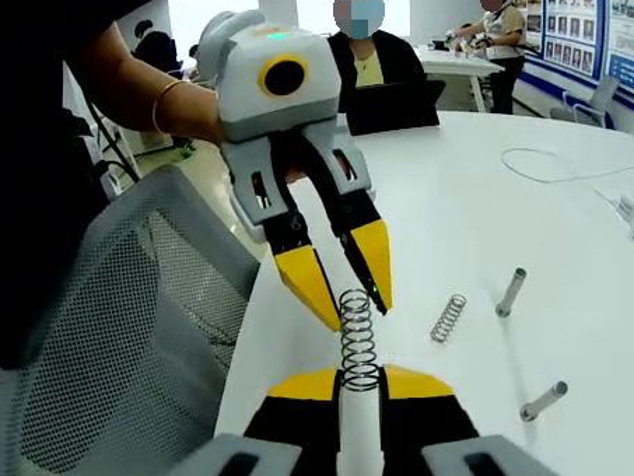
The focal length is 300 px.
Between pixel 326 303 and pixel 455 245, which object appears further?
pixel 455 245

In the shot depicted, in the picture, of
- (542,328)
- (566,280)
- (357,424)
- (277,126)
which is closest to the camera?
(277,126)

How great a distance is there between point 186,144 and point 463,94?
3.16 meters

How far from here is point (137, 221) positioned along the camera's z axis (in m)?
0.26

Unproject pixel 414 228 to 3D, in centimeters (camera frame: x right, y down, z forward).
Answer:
(12.6, -1.1, 36.5)

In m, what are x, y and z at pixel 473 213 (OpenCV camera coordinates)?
(0.217, -0.034, 0.368)

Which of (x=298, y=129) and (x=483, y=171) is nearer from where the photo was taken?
(x=298, y=129)

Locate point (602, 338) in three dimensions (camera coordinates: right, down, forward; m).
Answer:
(0.285, 0.109, 0.180)

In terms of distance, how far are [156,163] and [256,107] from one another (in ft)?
12.33

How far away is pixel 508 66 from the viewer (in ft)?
5.82

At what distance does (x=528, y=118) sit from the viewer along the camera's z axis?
2.185 feet

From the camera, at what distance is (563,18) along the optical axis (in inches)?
63.71

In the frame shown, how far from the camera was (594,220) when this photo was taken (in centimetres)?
30.6

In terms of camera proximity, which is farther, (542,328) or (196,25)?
(196,25)

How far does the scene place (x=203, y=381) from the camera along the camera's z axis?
32.0cm

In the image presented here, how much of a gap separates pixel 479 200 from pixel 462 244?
0.11 meters

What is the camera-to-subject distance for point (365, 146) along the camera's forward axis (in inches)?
23.13

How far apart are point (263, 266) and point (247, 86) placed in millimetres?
243

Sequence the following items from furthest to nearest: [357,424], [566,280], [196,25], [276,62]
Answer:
1. [196,25]
2. [566,280]
3. [357,424]
4. [276,62]

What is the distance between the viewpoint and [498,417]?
170 mm

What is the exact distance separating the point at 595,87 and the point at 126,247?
3344 mm

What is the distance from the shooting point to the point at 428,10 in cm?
328.4

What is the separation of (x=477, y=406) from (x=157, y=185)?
0.36 metres
